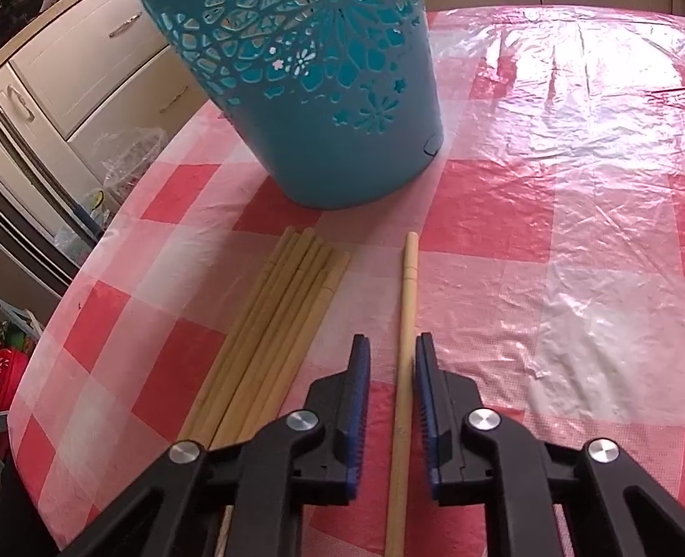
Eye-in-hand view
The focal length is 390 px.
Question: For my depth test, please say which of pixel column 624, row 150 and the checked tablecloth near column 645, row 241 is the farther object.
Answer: Pixel column 624, row 150

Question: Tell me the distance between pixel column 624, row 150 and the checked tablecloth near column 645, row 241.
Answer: 5.7 cm

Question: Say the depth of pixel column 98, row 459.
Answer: 15.6 cm

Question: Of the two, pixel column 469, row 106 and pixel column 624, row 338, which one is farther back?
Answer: Pixel column 469, row 106

